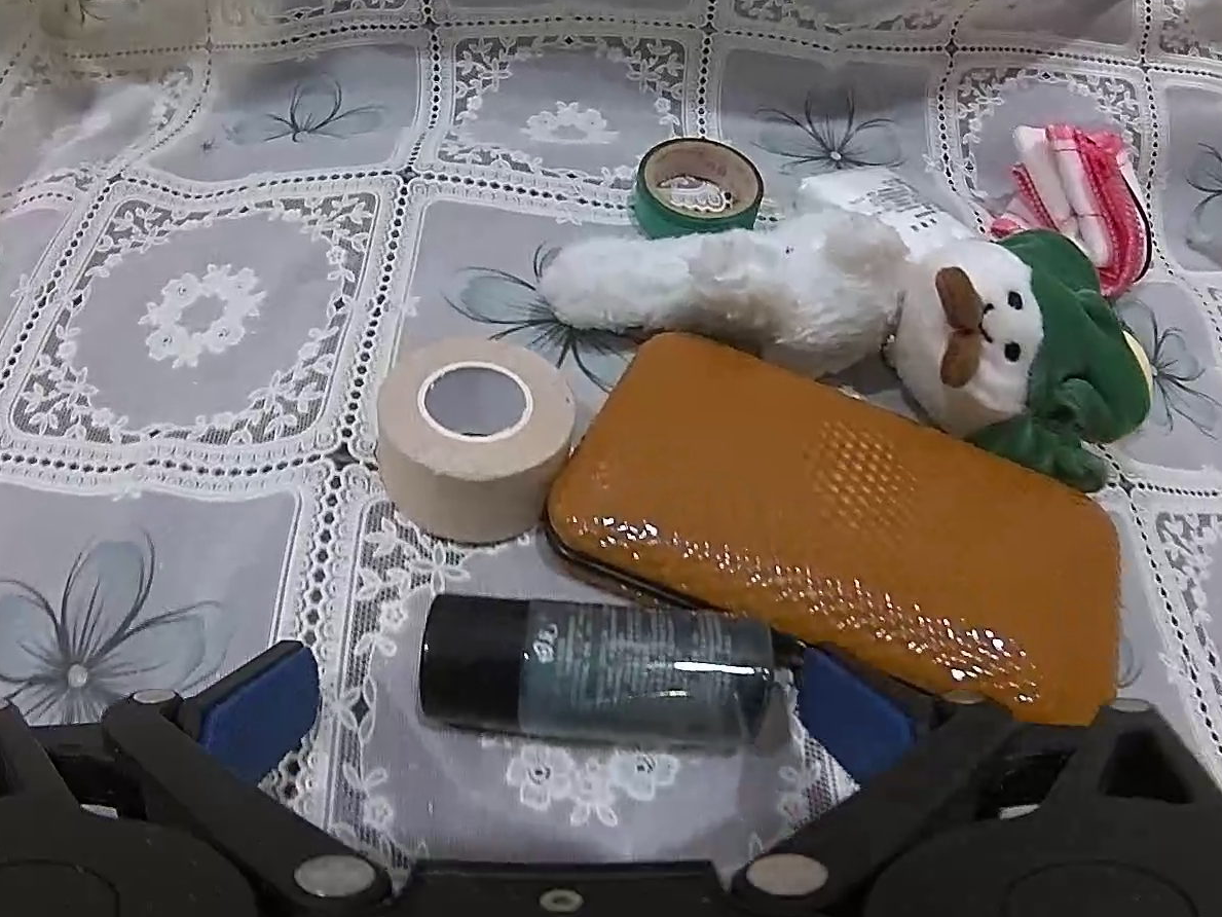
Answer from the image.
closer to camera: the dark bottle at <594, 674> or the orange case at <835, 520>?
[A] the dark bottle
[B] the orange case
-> A
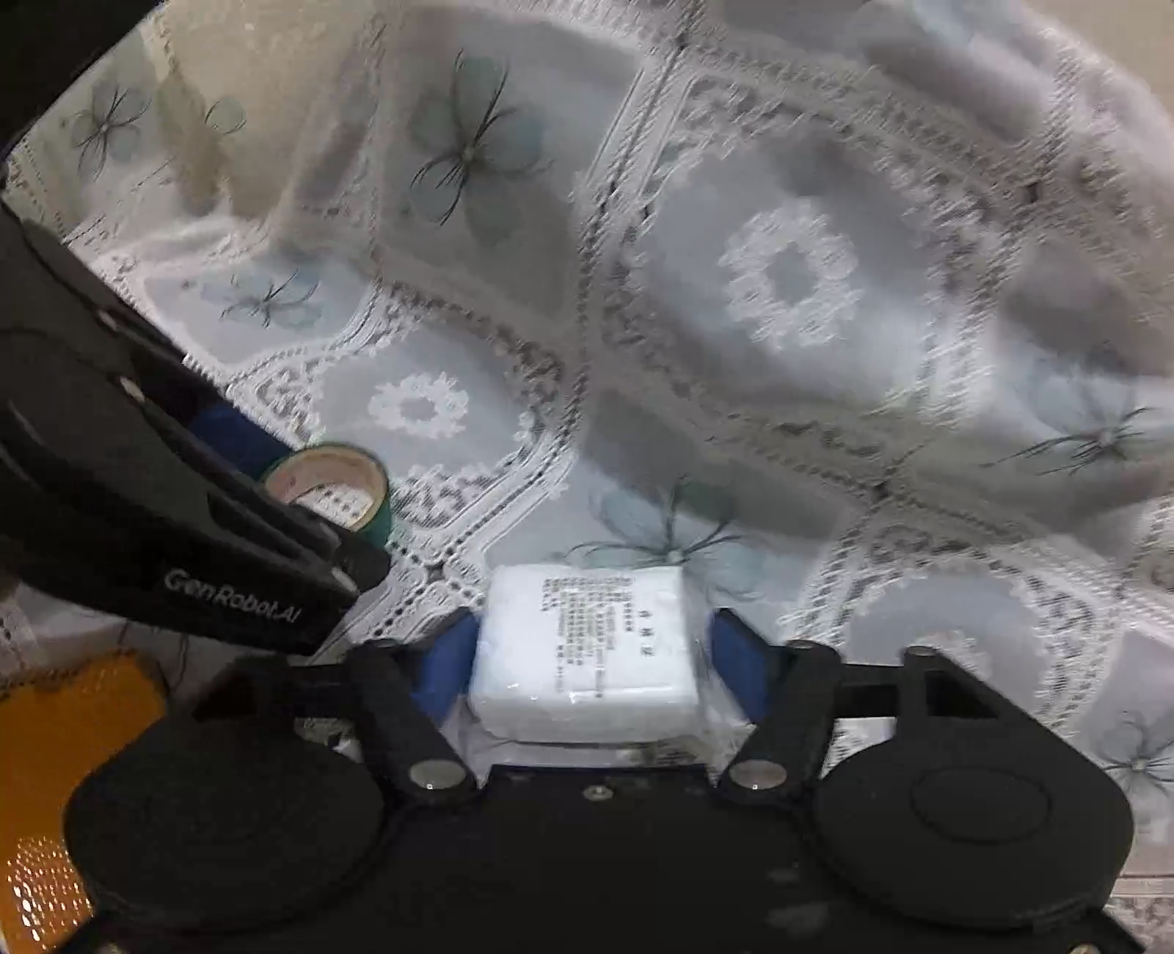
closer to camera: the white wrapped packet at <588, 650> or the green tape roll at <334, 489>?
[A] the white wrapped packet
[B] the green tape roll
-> A
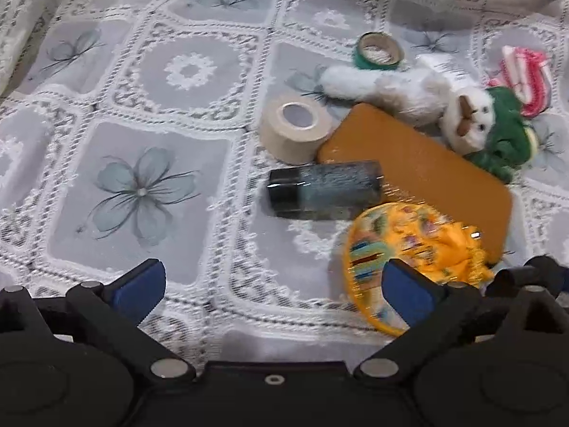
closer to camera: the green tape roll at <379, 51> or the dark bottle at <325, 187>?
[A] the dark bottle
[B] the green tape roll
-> A
